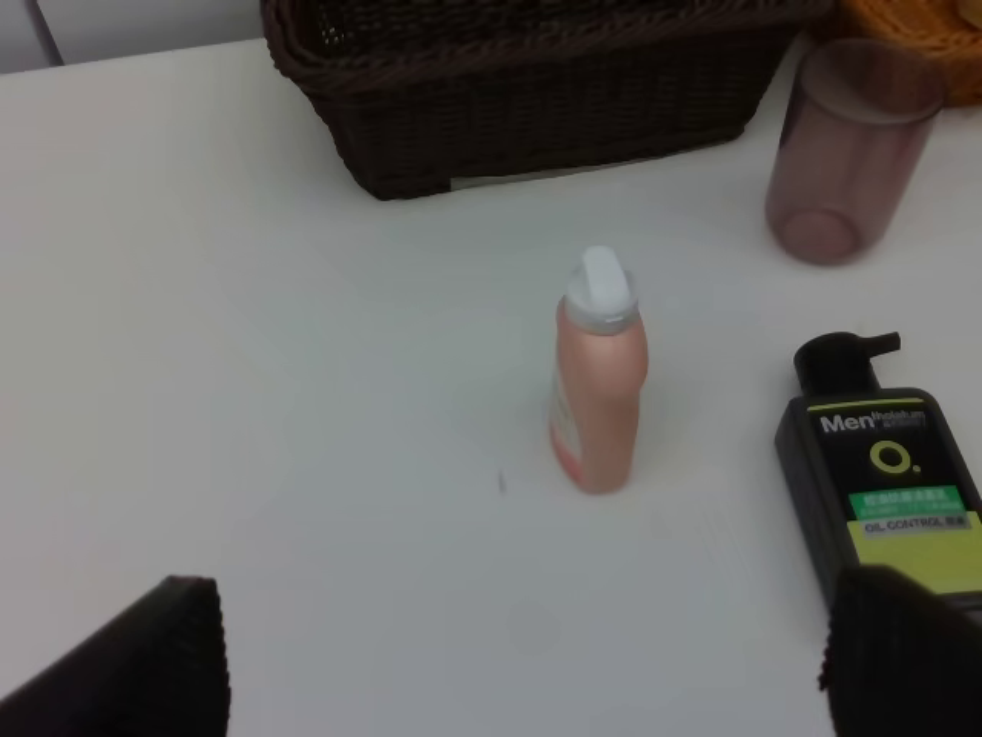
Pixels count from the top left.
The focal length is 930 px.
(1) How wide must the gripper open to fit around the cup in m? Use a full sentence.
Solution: The estimated width of the cup is 0.064 metres.
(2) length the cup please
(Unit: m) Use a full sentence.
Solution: The estimate for the length of the cup is 0.112 metres.
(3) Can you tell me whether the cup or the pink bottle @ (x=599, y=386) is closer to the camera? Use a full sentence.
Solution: Comparing the cup with the pink bottle @ (x=599, y=386), the nearer to the camera is the pink bottle.
